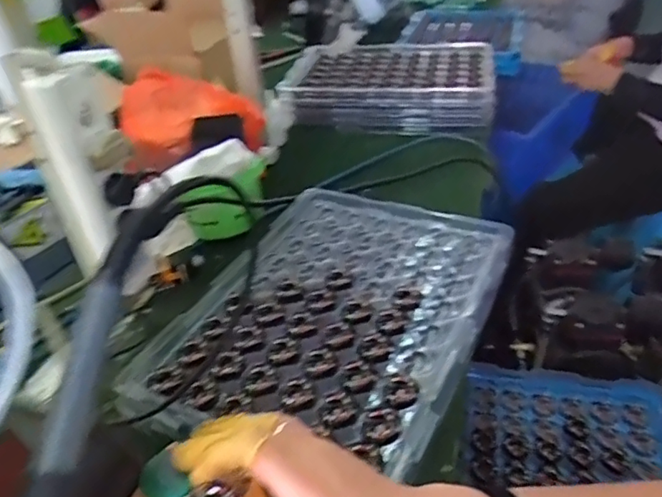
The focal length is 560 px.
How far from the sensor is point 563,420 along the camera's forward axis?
71.3 centimetres

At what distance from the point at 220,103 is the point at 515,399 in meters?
0.579

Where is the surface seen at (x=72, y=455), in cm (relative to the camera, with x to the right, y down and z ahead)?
(-8.5, 6.8, 18.2)

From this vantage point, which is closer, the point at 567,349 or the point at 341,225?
the point at 341,225

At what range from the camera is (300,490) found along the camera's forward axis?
312 mm

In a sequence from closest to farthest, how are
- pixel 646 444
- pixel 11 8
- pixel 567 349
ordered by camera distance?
pixel 646 444
pixel 567 349
pixel 11 8

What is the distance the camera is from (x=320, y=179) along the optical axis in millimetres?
1059

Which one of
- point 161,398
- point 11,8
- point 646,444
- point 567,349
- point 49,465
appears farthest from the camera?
point 11,8

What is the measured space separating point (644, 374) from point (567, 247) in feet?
0.817

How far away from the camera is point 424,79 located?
1011 millimetres

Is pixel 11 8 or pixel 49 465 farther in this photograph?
pixel 11 8

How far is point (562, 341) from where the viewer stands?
86.3 cm

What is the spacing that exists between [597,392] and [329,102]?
0.618m

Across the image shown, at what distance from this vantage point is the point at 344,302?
0.575 m

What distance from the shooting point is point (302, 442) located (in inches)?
13.55

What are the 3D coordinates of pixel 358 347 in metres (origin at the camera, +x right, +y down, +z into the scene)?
(0.026, 0.093, 0.523)

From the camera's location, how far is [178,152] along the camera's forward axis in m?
0.780

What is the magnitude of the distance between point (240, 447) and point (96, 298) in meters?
0.164

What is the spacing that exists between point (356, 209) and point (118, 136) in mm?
303

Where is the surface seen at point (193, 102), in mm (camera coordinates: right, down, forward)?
(-191, -203, 771)

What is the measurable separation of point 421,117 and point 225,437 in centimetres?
73.3

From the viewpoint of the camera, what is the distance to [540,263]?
3.223 ft

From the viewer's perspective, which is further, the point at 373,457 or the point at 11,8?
the point at 11,8
